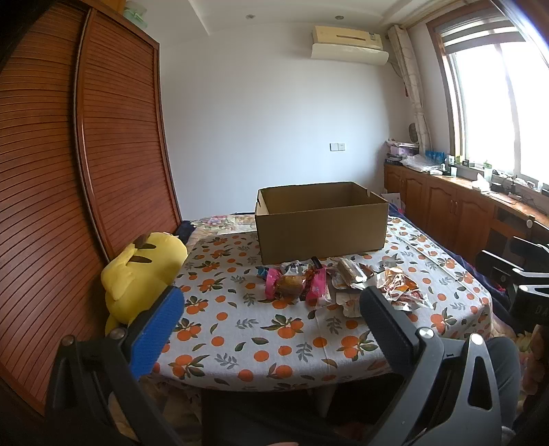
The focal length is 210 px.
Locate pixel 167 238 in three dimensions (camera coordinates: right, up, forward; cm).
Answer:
(-38.7, -3.9, 70.9)

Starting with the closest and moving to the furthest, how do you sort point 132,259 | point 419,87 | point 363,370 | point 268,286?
point 363,370 → point 268,286 → point 132,259 → point 419,87

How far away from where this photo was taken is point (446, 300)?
277 millimetres

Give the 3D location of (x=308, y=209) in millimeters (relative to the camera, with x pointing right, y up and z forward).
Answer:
(113, 58, 665)

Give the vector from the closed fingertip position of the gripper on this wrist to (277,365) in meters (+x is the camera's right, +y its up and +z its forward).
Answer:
(0.006, -0.151, 0.110)

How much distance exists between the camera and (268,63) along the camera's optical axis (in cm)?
172.3

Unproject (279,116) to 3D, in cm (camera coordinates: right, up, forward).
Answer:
(6.5, 115.0, 196.6)

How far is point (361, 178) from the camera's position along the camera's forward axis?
7.349 ft

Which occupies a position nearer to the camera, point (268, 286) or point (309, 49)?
point (268, 286)

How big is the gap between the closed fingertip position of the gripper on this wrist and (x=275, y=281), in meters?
0.261

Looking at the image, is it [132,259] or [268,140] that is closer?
[132,259]

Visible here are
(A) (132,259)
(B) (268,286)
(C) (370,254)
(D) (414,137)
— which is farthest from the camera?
(D) (414,137)

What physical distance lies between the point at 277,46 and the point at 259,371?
8.355ft

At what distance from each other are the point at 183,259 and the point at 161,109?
1.023 m

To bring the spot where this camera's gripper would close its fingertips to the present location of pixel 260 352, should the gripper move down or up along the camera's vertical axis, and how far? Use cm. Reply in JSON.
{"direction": "down", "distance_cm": 14.4}

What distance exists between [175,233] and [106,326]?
0.720 metres

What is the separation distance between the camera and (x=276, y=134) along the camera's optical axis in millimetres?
2041

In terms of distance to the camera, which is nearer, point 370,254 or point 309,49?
point 370,254

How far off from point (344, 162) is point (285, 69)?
122.0 cm

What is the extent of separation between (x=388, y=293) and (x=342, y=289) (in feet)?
0.286

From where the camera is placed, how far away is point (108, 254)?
61.9 centimetres

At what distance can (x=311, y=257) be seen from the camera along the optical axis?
1.558 feet

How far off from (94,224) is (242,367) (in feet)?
2.340

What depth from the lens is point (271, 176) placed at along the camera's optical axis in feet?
7.279

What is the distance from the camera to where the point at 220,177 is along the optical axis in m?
2.198

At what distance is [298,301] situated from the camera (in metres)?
0.359

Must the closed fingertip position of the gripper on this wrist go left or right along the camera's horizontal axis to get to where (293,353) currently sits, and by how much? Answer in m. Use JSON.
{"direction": "right", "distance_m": 0.029}
